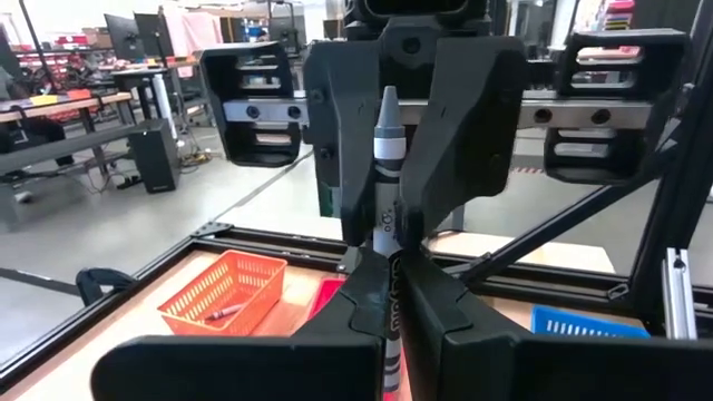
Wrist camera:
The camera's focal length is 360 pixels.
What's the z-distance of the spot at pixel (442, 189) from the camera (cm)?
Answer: Maybe 10.6 cm.
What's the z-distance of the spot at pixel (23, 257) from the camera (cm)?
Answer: Maybe 237.9 cm.
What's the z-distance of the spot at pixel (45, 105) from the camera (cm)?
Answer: Maybe 281.9 cm.
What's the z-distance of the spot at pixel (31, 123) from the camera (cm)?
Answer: Maybe 285.2 cm.
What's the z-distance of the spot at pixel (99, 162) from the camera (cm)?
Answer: Maybe 353.2 cm.
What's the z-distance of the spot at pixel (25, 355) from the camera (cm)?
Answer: Maybe 44.7 cm.
